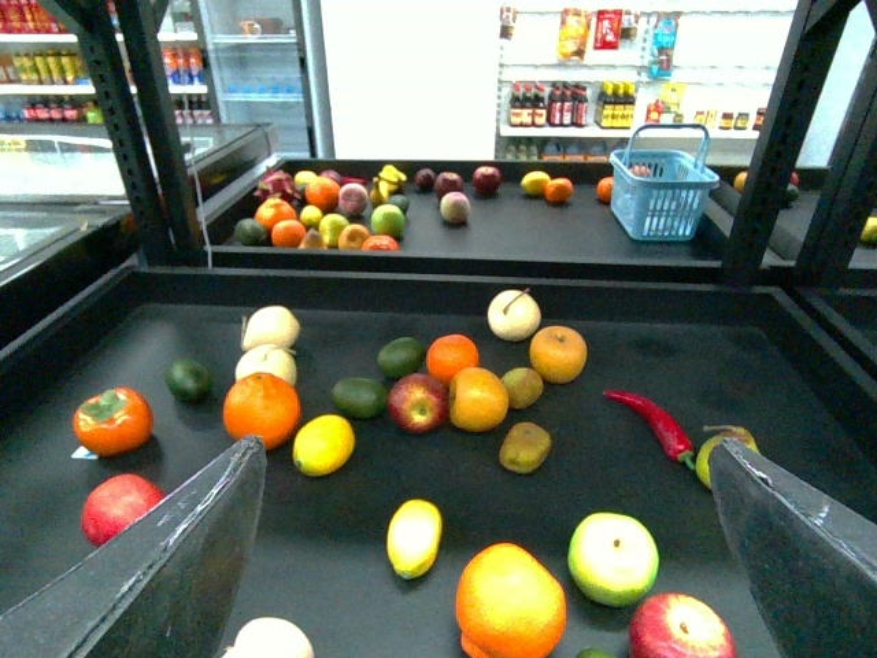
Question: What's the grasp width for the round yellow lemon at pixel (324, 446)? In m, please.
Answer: 0.078 m

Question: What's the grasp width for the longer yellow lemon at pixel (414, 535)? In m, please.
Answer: 0.055 m

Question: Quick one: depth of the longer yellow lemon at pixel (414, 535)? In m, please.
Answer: 0.556 m

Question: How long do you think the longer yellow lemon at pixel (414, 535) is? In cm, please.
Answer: 8.1 cm

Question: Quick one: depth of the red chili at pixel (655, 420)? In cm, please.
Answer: 73.4 cm

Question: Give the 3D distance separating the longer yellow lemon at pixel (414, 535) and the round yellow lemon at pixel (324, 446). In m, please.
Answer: 0.166 m

